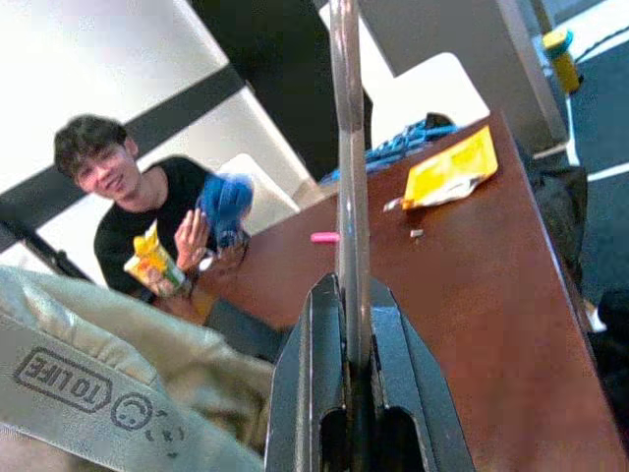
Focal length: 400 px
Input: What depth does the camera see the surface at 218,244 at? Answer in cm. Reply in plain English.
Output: 100.1 centimeters.
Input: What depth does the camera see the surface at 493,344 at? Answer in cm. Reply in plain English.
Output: 28.7 centimeters.
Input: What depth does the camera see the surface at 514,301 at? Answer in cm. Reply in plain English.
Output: 31.0 centimeters.
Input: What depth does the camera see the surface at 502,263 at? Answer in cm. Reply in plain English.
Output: 35.4 centimeters.
